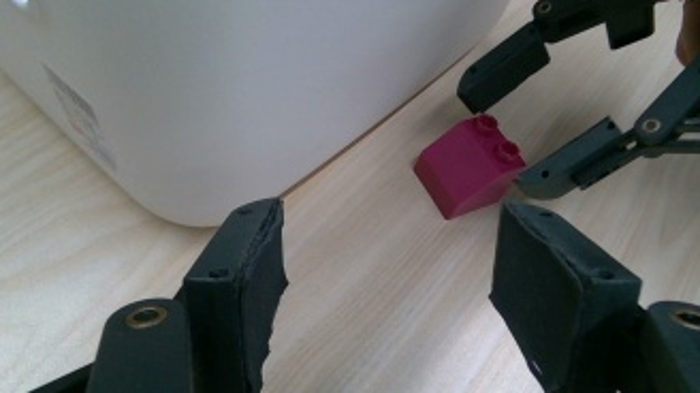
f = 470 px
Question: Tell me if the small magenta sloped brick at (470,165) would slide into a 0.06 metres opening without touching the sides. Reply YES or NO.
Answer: YES

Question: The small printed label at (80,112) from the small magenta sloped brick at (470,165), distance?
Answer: 0.148 metres

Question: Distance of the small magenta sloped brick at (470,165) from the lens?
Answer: 0.201 metres

